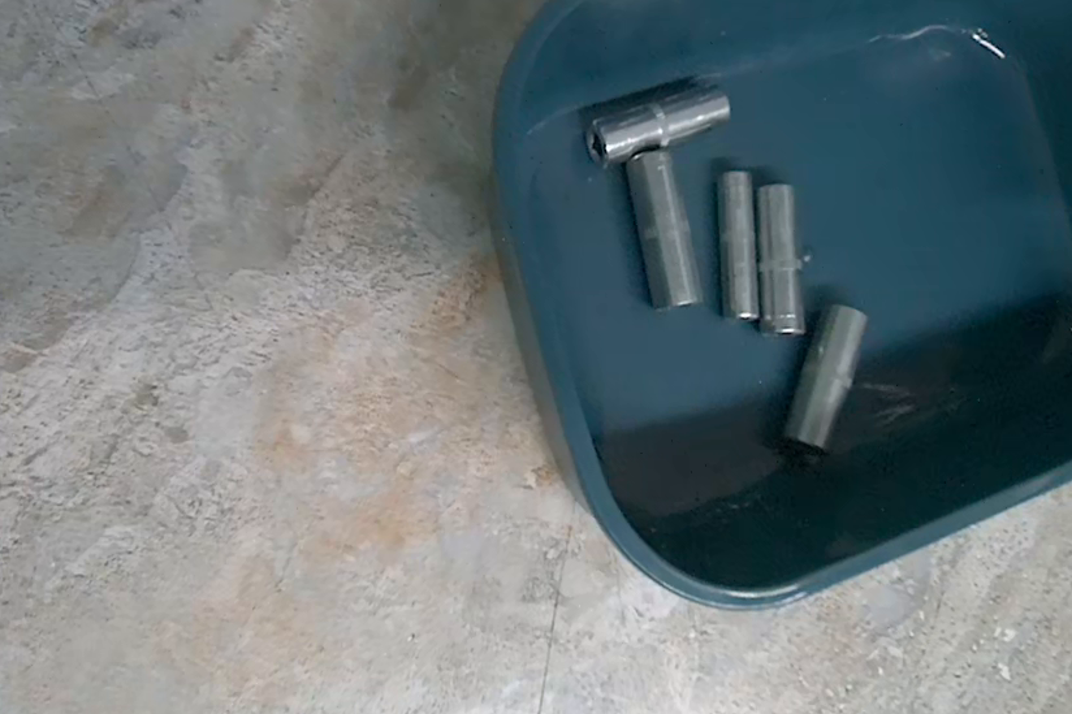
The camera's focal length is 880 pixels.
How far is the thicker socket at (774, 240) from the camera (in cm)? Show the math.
True size ≈ 4.8 cm
Opposite edges: (770, 185), (783, 334)
Size in pixels = √((783 - 770)² + (334 - 185)²) = 150 px
Depth = focal length × true size / size in pixels = 880 × 4.8 / 150 = 28.2 cm
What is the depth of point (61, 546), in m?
0.241
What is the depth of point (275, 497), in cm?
25.7
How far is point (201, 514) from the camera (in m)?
0.251
